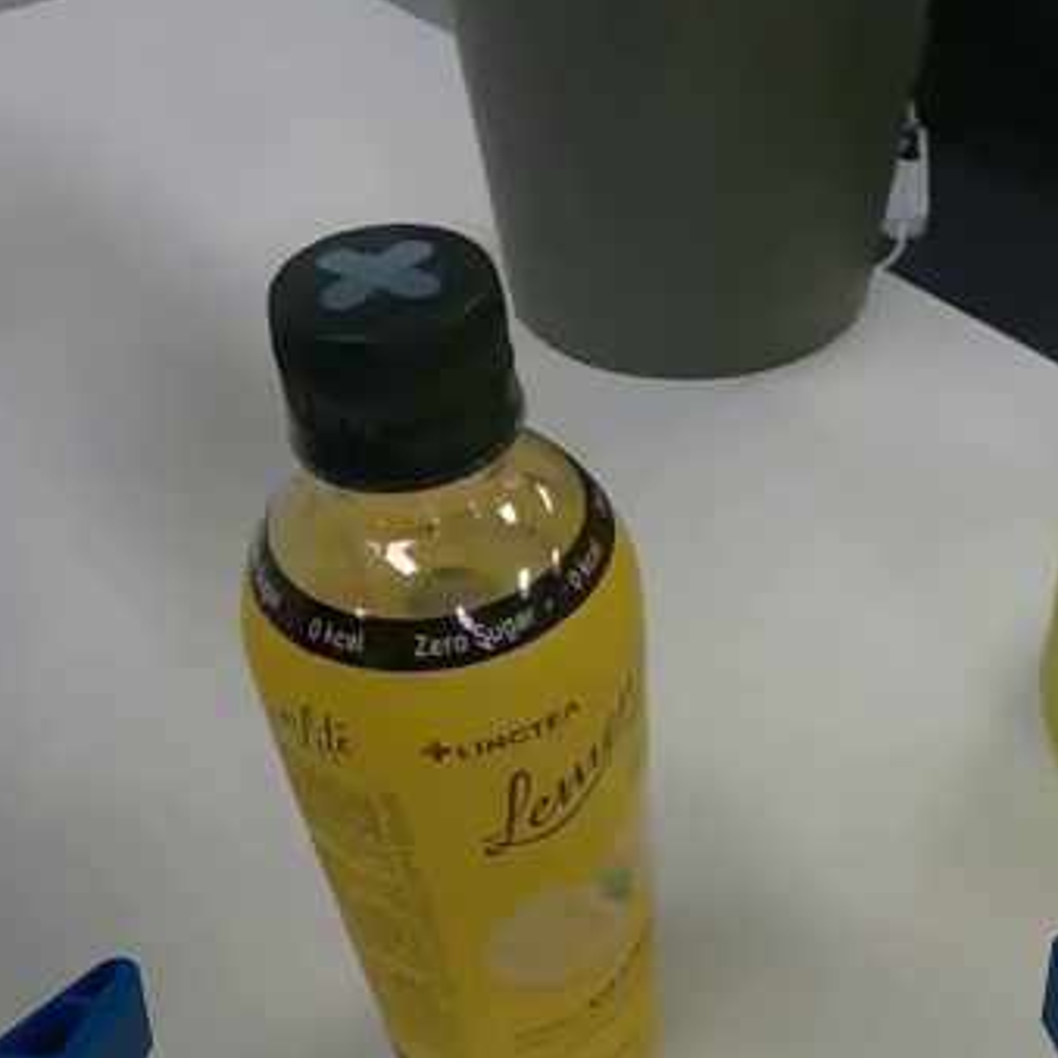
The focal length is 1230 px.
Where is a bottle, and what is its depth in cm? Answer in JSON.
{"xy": [444, 650], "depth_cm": 16.8}
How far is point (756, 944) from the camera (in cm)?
31.8
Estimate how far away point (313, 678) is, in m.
0.17
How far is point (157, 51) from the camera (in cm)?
75.3
